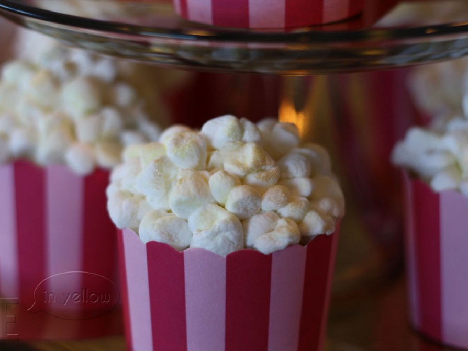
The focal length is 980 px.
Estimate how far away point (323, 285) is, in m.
0.267
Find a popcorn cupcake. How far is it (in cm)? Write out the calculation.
Location: (54, 182)
Edges: (47, 337), (58, 47)
Apparent span = √((58 - 47)² + (337 - 47)²) = 290 px
Real span ≈ 9.6 cm
Distance from the camera = focal length × real span / apparent span = 980 × 9.6 / 290 = 32.4 cm
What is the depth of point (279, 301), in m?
0.258
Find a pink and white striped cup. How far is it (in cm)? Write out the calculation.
Location: (224, 299)
Edges: (123, 299), (329, 298)
Apparent span = √((329 - 123)² + (299 - 298)²) = 206 px
Real span ≈ 5.5 cm
Distance from the camera = focal length × real span / apparent span = 980 × 5.5 / 206 = 26.2 cm
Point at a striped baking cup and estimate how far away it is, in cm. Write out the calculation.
Location: (49, 249)
Edges: (14, 162), (87, 336)
Apparent span = √((87 - 14)² + (336 - 162)²) = 189 px
Real span ≈ 6.2 cm
Distance from the camera = focal length × real span / apparent span = 980 × 6.2 / 189 = 32.1 cm
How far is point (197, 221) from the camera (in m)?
0.252
